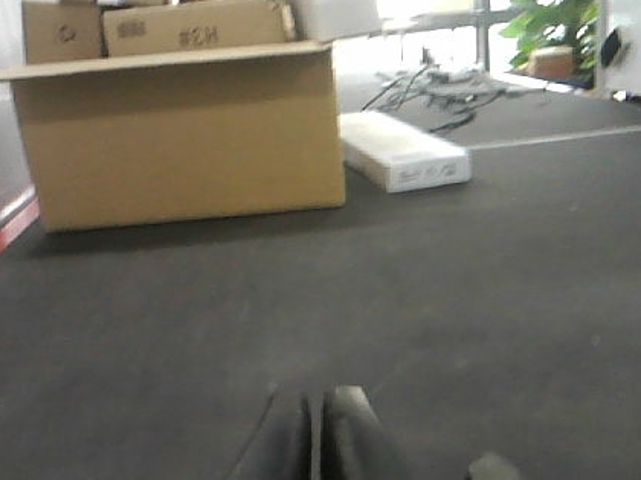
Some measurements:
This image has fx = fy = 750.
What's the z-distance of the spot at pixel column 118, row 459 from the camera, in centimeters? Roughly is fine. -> Its depth is about 54 centimeters.
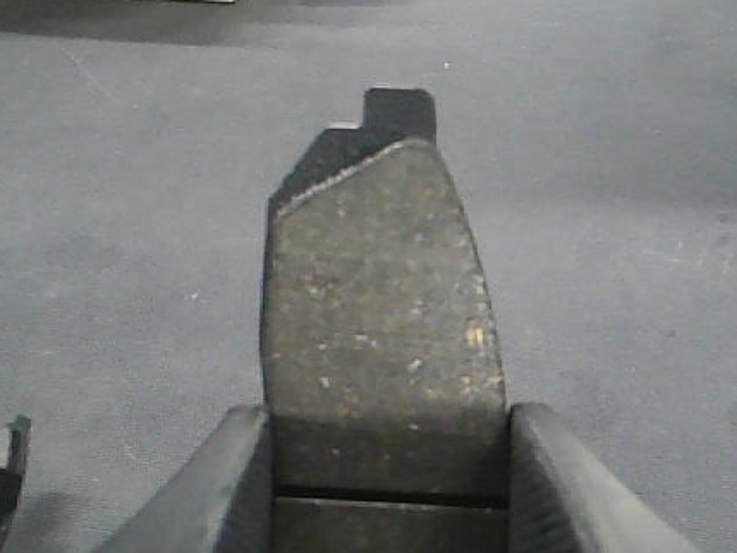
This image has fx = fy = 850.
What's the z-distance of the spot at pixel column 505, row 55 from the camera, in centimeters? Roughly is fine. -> Its depth is about 95 centimeters.
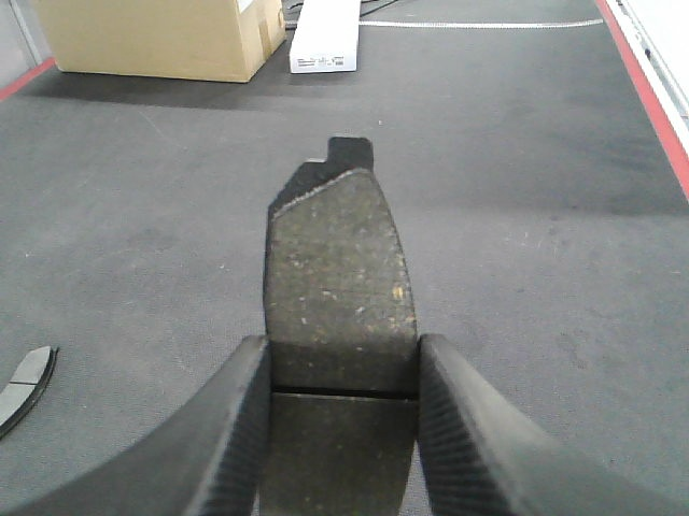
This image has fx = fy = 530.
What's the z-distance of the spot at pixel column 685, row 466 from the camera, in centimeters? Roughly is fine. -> Its depth is about 46 centimeters.
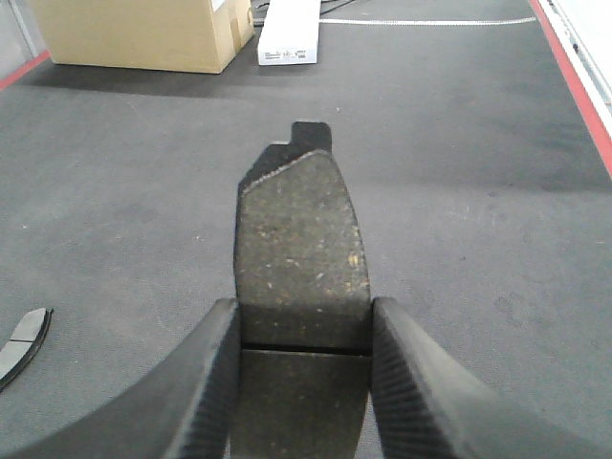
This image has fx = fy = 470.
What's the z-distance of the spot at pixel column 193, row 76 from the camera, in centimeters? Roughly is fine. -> Its depth is about 110 centimeters.
